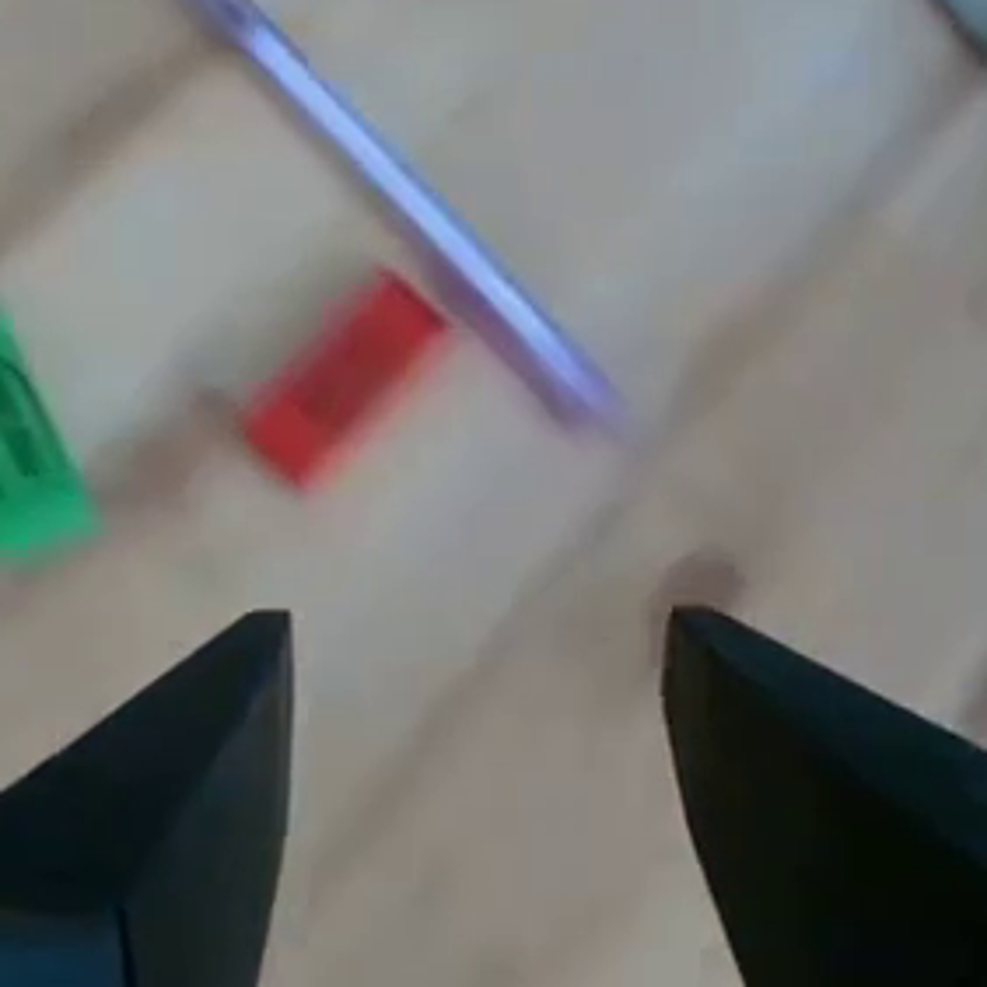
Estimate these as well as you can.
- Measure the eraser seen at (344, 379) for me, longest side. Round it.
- 5 cm.
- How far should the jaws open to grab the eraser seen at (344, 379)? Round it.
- 2 cm.
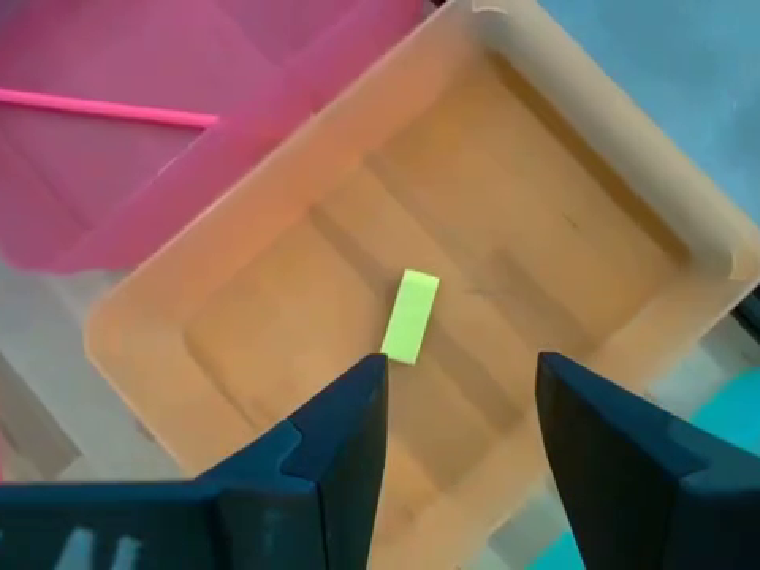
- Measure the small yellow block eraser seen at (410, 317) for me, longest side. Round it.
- 5 cm.
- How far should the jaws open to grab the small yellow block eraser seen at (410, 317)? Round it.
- 2 cm.
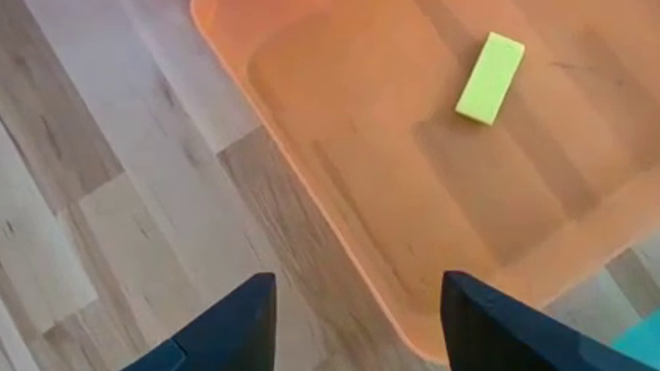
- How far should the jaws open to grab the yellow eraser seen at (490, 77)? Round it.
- 2 cm.
